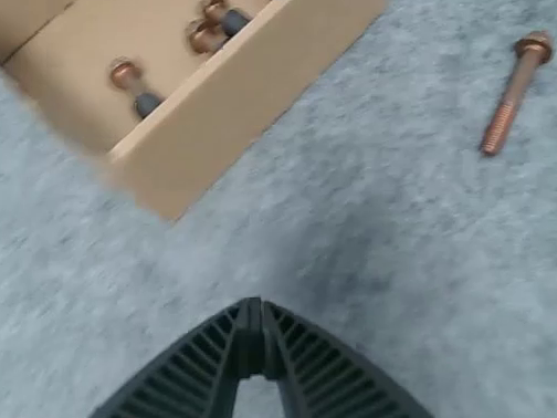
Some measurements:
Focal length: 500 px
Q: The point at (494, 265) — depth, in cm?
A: Approximately 23.2 centimetres.
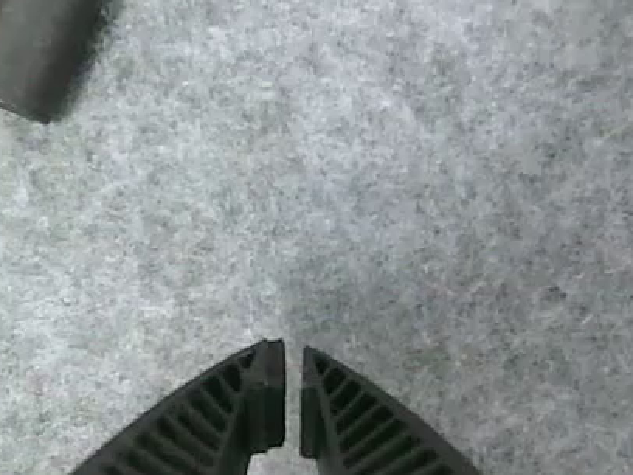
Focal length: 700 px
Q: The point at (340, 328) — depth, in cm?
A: Approximately 13.9 centimetres.
